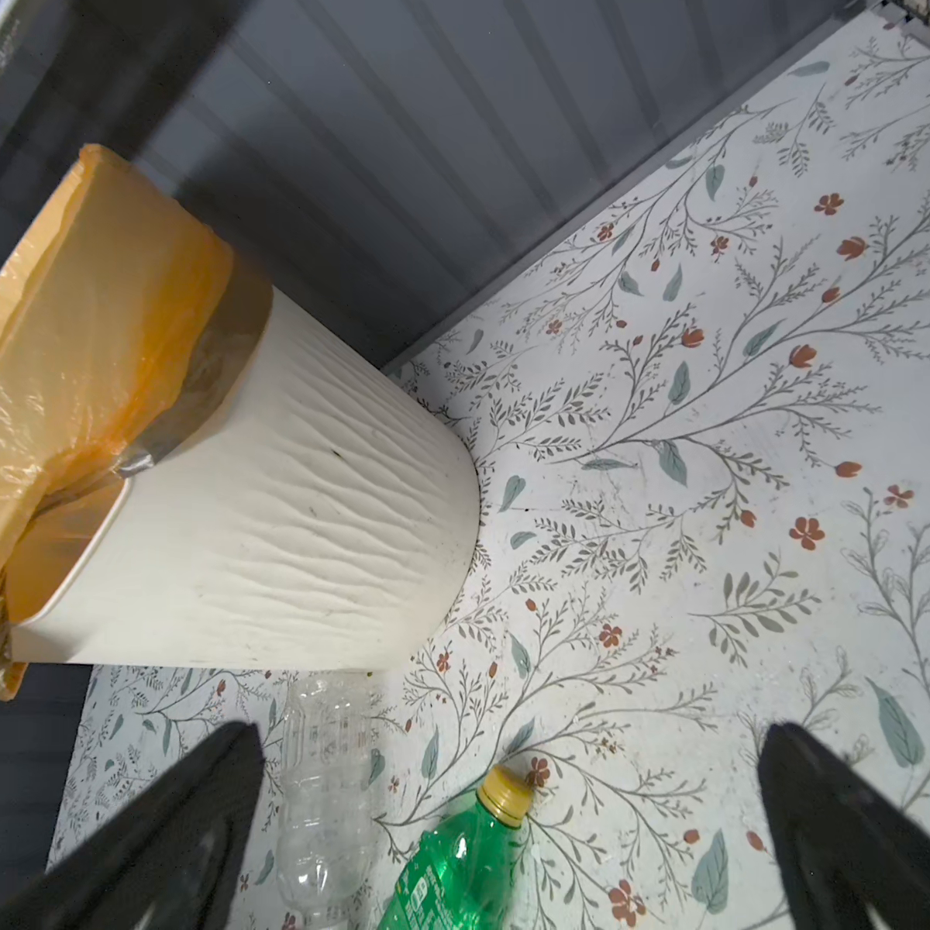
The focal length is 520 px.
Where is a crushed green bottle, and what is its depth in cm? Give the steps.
Pixel: (453, 889)
Endpoints: (420, 839), (512, 877)
Size in the image = √((512 - 420)² + (877 - 839)²) = 100 px
Physical size ≈ 5.9 cm
Depth = focal length × physical size / size in the image = 520 × 5.9 / 100 = 30.7 cm
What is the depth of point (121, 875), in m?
0.07
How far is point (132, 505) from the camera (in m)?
0.22
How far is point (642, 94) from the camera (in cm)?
44.7
